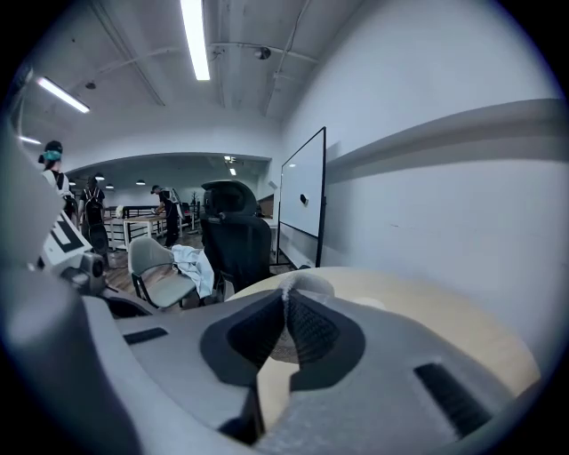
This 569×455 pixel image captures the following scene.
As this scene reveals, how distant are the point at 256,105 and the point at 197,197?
3.72 m

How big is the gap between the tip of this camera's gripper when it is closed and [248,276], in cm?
65.1

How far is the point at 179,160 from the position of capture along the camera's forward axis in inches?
155.92

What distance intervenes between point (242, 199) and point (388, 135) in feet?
2.68

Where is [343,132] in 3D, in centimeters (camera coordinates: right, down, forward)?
(45.2, -72.0, 87.8)

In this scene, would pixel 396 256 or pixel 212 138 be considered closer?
pixel 396 256

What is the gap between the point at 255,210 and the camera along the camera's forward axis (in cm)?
55.5

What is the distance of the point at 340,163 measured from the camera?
3.539 feet

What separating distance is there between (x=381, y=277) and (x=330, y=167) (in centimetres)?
109.0

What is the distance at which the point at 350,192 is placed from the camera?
104.6 centimetres

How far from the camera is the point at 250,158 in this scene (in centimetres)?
290.9

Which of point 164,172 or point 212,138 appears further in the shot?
point 164,172

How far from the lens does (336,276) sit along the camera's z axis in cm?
56.7

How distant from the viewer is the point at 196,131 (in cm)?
228.0

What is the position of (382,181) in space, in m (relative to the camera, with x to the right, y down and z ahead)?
(0.634, -0.283, 0.741)

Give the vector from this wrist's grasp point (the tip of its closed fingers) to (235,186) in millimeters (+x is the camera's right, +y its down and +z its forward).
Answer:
(-201, -213, 415)

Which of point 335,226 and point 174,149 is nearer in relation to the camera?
point 335,226

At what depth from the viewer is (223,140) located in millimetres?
2504

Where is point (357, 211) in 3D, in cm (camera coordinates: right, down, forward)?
(56.6, -10.2, 97.3)

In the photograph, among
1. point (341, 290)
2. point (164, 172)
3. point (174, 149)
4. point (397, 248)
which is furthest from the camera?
point (164, 172)

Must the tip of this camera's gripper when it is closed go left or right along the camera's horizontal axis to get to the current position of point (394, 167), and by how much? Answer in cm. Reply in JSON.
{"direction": "right", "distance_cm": 66.5}

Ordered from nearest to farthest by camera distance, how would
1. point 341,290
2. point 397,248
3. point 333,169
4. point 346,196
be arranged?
point 341,290 < point 397,248 < point 346,196 < point 333,169

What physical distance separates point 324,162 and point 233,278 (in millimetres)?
998

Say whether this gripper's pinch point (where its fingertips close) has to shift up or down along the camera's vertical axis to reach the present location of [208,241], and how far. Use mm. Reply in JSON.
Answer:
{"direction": "down", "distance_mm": 45}

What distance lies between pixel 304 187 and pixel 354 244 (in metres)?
0.69

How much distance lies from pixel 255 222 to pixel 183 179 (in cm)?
546.7

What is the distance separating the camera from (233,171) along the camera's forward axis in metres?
4.50
